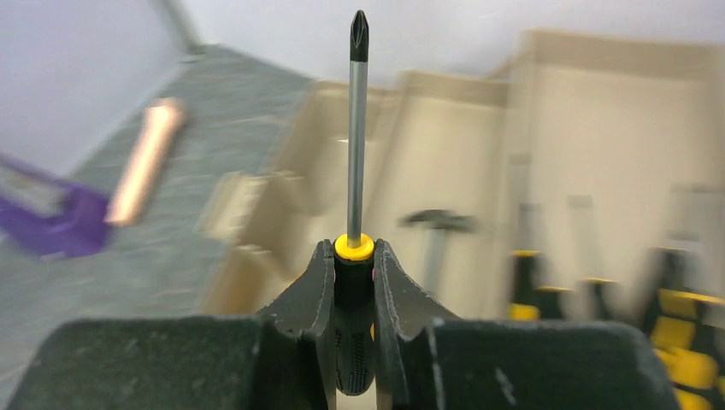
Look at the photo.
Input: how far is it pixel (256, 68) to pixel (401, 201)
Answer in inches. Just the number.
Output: 18.7
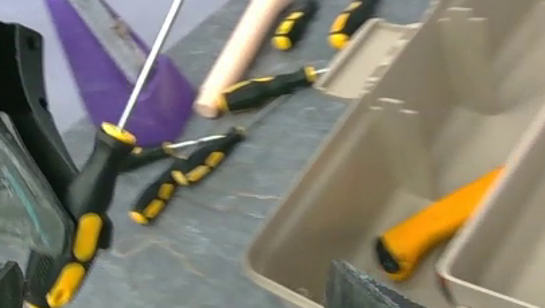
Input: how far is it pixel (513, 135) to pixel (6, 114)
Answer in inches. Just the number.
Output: 16.1
